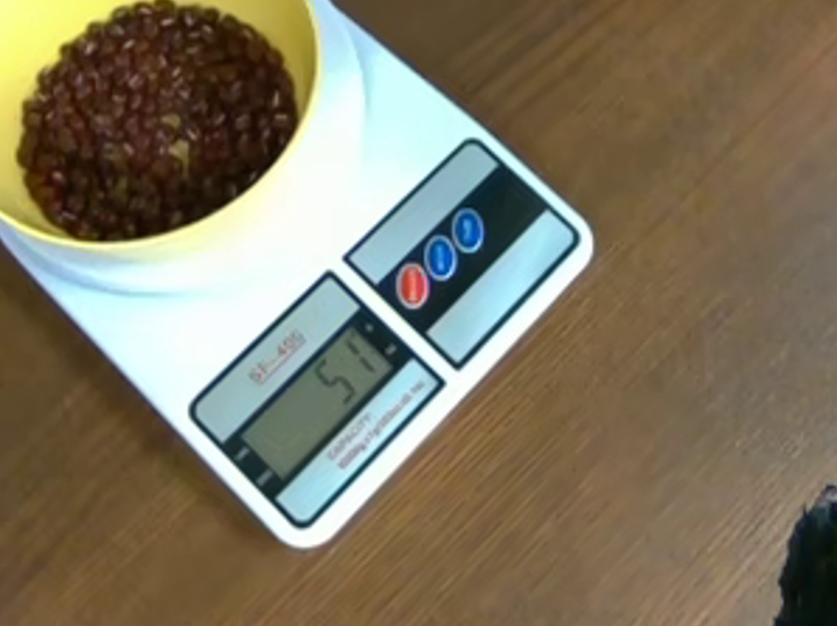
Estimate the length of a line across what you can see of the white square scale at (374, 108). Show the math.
Actual size ≈ 15.1 cm
Edge pixels: (147, 394), (445, 96)
Size in pixels = sqrt((445 - 147)^2 + (394 - 96)^2) = 421 px
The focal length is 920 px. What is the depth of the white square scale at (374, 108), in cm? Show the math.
Depth = focal length * actual size / size in pixels = 920 * 15.1 / 421 = 33.0 cm
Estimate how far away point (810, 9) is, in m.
0.38
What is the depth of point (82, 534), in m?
0.31
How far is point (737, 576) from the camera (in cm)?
29.8
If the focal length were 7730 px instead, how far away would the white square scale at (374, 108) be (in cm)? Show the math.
Depth = focal length * actual size / size in pixels = 7730 * 15.1 / 421 = 277.3 cm
